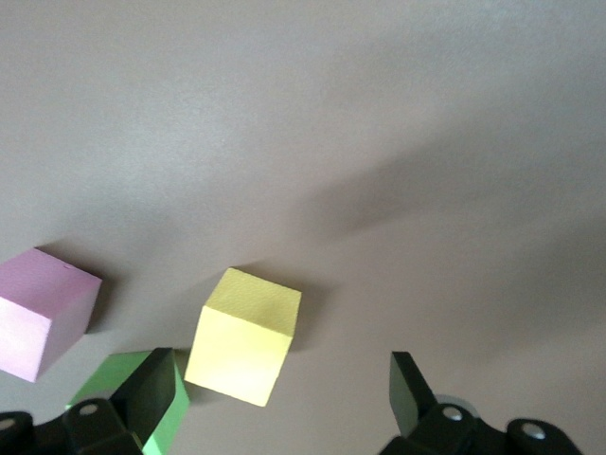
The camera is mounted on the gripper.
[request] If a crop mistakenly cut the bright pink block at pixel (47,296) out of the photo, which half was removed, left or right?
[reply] left
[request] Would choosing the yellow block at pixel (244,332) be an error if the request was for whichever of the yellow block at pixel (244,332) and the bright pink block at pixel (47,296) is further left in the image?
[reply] yes
